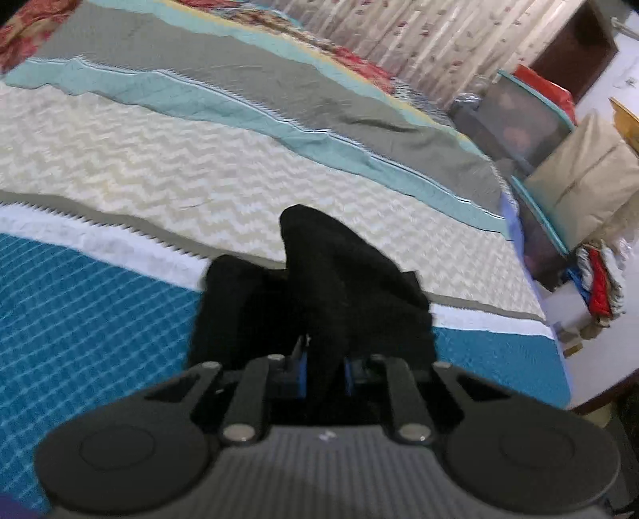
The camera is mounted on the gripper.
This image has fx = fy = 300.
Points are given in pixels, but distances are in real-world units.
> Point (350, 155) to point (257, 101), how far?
213 millimeters
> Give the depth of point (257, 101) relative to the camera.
474 millimeters
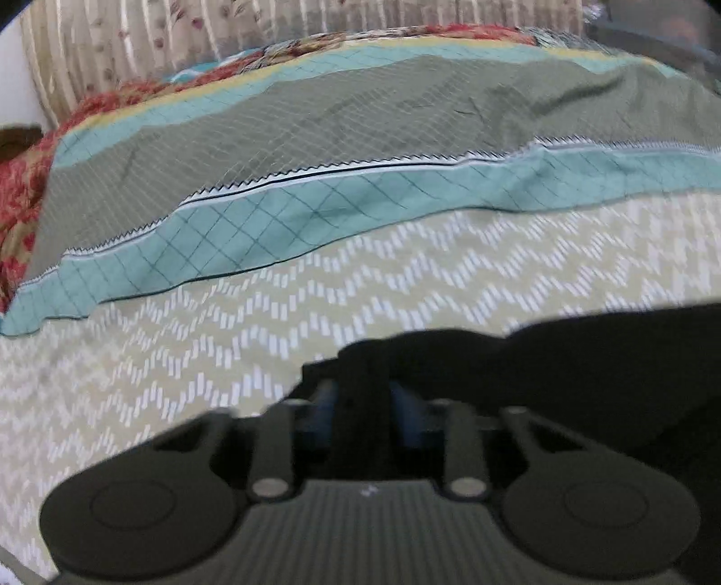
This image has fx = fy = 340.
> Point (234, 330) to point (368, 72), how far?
364 millimeters
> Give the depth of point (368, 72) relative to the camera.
357 millimeters
